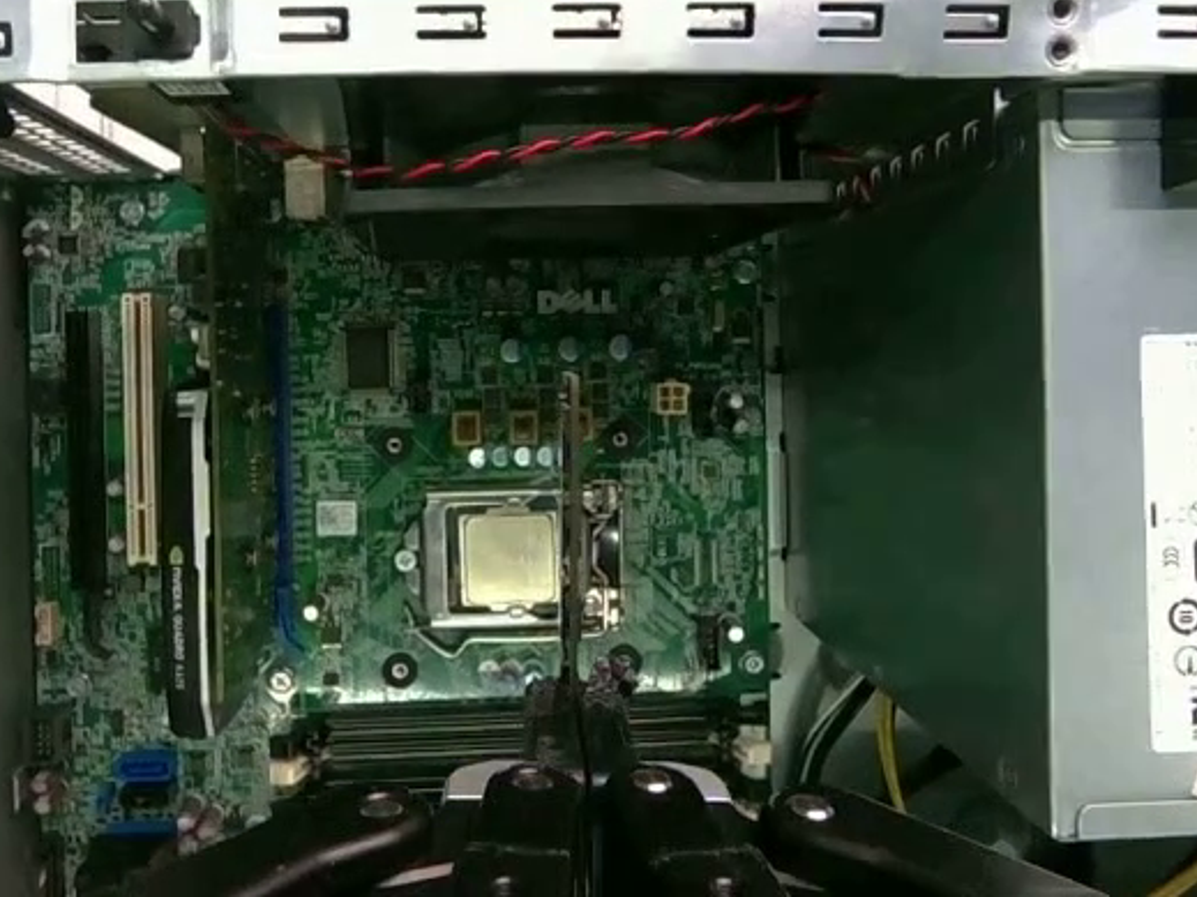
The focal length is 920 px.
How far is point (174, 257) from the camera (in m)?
0.30
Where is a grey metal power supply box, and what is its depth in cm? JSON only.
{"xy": [983, 533], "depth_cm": 19.0}
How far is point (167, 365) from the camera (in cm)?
29.7
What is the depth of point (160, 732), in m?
0.30
